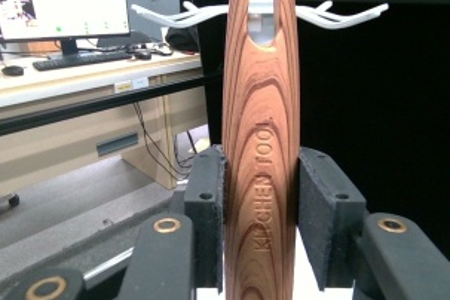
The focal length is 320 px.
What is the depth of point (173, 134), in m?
1.759
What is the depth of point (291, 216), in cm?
10.4
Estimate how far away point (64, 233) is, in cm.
154.9
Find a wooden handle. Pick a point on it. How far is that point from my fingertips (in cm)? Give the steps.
Where the fingertips would meet: pixel (253, 177), depth: about 11.4 cm
Wooden handle: pixel (262, 86), depth: about 9.4 cm
Forward = object depth - fingertip depth = 9.4 - 11.4 = -2.0 cm
Right of the fingertips: about 0.1 cm
Down from the fingertips: about -2.8 cm
Distance = sqrt(forward^2 + right^2 + down^2) = sqrt((-2.0)^2 + 0.1^2 + (-2.8)^2) = 3.4 cm
